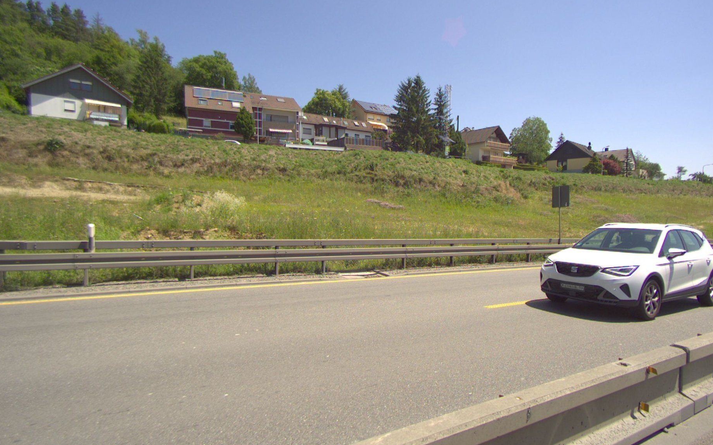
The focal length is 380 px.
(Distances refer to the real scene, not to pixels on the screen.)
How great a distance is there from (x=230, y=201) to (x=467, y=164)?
38334 mm

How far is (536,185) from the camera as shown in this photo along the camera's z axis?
56809 millimetres

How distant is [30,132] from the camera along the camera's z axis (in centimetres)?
3276

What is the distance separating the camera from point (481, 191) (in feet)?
140

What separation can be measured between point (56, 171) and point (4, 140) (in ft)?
19.2

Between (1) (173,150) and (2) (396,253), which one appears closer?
(2) (396,253)

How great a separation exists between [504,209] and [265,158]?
84.5ft

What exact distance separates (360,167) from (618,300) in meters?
37.1

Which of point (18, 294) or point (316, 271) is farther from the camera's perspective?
point (316, 271)

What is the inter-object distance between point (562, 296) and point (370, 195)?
3049cm

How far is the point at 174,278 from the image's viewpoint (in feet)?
27.7

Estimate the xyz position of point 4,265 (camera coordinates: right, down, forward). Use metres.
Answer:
(-6.35, 0.74, 7.02)

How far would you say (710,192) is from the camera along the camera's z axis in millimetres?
76172

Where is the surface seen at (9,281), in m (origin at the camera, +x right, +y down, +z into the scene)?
(-6.58, 1.08, 7.38)

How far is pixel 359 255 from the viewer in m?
10.7

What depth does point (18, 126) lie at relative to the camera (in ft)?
108

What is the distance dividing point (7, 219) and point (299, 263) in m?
9.76

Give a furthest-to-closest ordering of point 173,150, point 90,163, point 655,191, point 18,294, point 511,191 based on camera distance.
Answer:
point 655,191
point 511,191
point 173,150
point 90,163
point 18,294

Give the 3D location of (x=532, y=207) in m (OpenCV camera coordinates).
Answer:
(18.88, -1.56, 40.69)

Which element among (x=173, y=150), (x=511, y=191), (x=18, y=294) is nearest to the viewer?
(x=18, y=294)

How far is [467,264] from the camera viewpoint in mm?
12321

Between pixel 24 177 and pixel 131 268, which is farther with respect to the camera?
pixel 24 177

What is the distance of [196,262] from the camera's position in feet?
29.8
